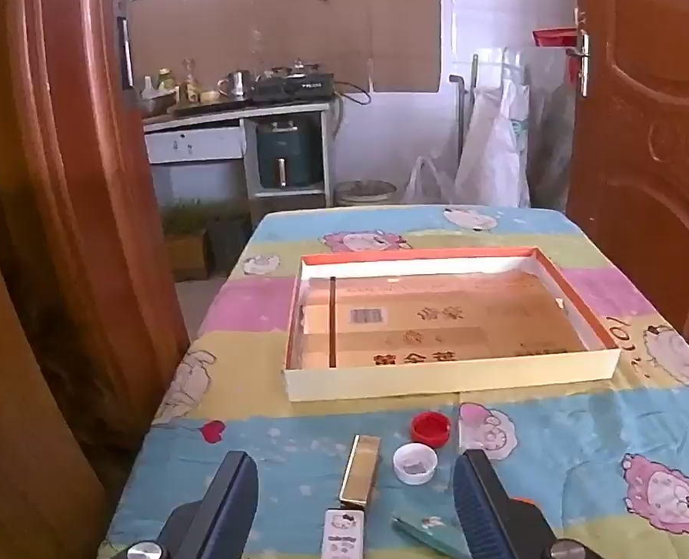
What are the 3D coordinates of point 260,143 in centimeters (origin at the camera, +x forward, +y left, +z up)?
(190.9, 35.1, 57.4)

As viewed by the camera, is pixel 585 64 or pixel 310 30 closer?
pixel 585 64

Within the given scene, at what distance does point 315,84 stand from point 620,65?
1128mm

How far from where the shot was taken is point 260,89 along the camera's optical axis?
5.643 ft

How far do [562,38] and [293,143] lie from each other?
3.814 feet

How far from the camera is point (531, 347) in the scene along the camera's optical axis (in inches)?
16.78

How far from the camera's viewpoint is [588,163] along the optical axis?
1.089m

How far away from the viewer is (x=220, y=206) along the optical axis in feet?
7.018

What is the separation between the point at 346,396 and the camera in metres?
0.380

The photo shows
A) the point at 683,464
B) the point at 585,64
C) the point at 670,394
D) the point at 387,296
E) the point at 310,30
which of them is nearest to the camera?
the point at 683,464

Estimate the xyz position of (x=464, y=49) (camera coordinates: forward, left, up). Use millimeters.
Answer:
(2058, -564, 1137)

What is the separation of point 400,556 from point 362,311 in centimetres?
27.8

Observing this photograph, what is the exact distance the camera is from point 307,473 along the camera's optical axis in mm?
312

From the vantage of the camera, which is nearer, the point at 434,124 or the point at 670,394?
the point at 670,394

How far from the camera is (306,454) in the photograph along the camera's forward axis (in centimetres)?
32.8

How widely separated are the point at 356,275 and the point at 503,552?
50.5 centimetres

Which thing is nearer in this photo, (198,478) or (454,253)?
(198,478)

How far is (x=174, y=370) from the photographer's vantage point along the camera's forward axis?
428 millimetres

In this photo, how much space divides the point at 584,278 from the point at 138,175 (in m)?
0.531

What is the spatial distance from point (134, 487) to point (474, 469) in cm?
29.3

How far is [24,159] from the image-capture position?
0.257 metres

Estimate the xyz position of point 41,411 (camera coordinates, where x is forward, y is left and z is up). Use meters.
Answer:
(0.246, 0.193, -0.077)

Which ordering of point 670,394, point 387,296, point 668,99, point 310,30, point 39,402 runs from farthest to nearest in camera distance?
point 310,30, point 668,99, point 387,296, point 670,394, point 39,402
